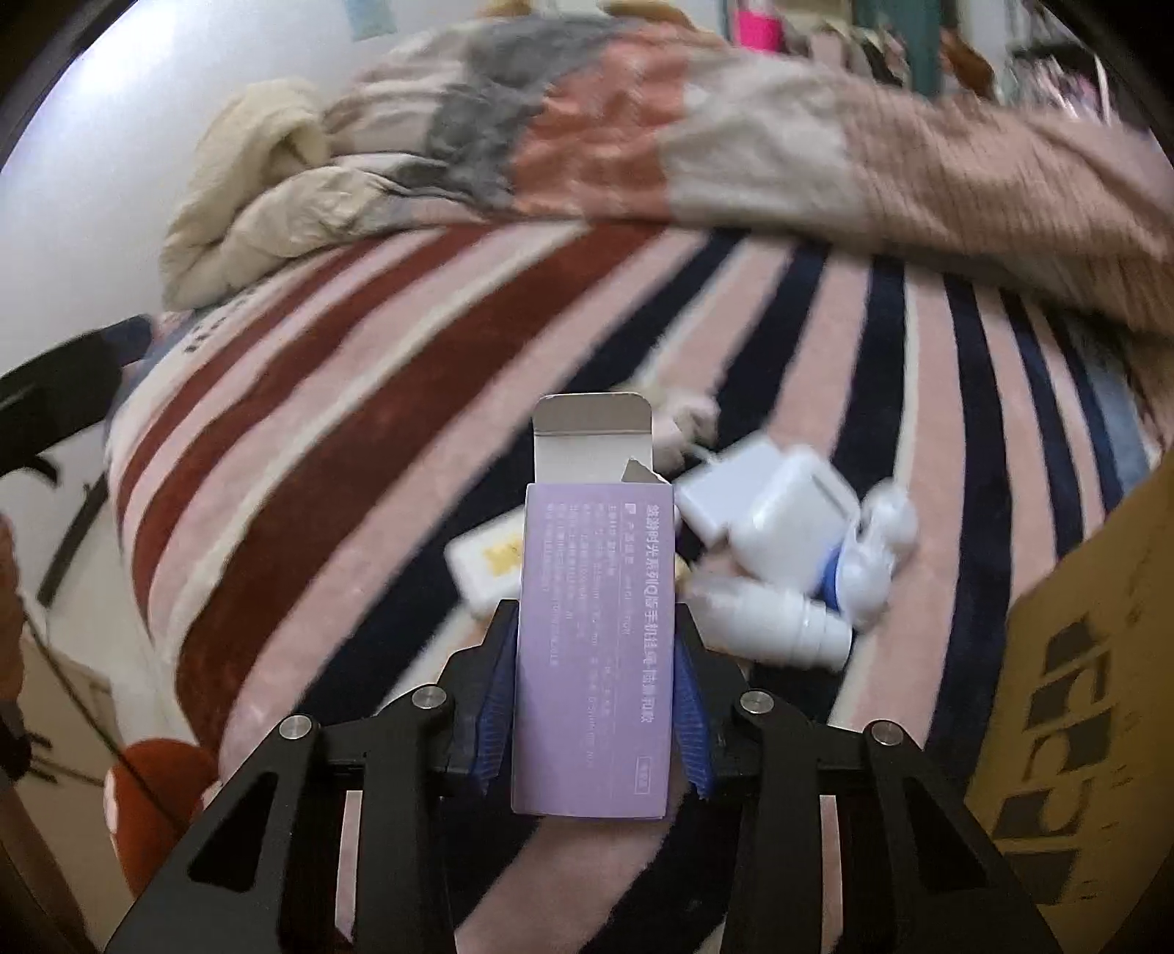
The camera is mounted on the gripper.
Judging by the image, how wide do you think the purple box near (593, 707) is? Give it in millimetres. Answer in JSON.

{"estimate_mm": 35}

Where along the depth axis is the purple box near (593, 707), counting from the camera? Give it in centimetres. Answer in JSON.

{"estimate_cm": 9.6}

